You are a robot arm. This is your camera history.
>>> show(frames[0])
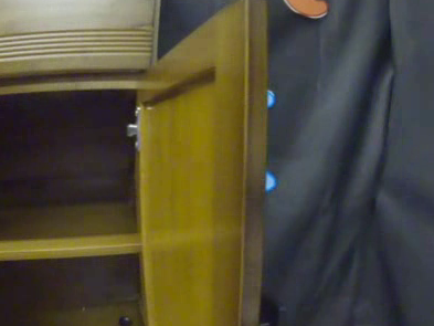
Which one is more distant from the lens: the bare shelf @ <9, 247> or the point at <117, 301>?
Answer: The point at <117, 301>
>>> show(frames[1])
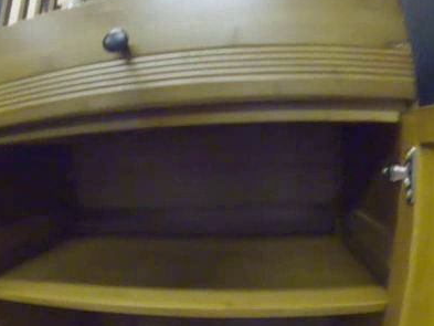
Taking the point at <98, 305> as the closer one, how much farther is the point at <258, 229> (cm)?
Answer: 26.6 cm
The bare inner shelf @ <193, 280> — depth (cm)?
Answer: 36.5 cm
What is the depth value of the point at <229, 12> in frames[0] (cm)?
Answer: 12.8 cm
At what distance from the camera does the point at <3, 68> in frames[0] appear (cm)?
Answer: 29.8 cm
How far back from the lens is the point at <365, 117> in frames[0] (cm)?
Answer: 83.6 cm
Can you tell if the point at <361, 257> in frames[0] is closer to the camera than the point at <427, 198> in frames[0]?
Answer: No
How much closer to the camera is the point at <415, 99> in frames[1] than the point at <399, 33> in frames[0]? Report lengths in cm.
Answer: 54.9 cm
